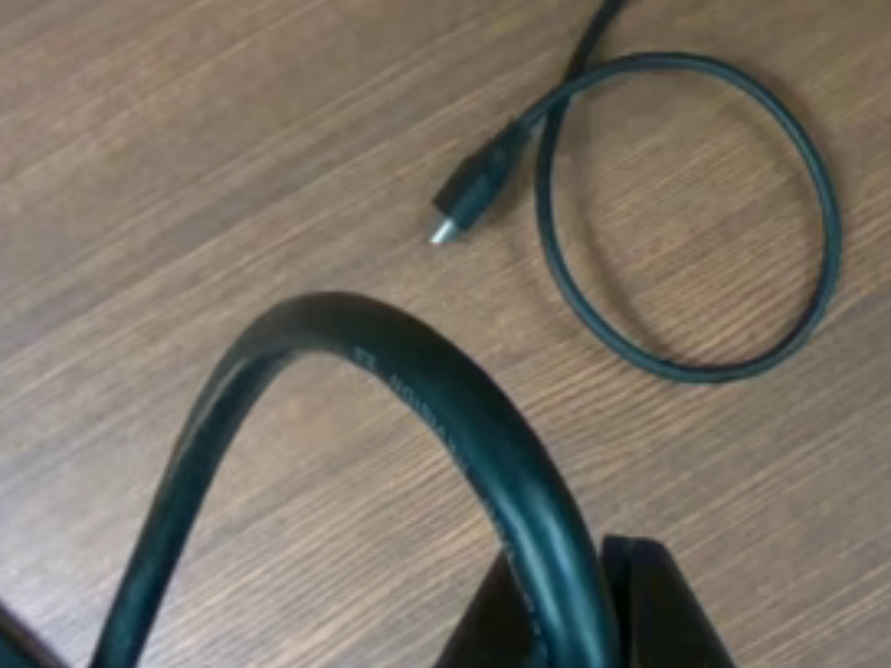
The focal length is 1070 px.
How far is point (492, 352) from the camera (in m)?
0.373
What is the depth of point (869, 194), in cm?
38.1
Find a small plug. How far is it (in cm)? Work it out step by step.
Pixel: (473, 188)
Edges: (443, 217), (527, 134)
Size in the image = √((527 - 443)² + (217 - 134)²) = 118 px
Real size ≈ 4.3 cm
Distance from the camera = focal length · real size / size in the image = 1070 · 4.3 / 118 = 39.0 cm
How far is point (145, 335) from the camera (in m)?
0.386
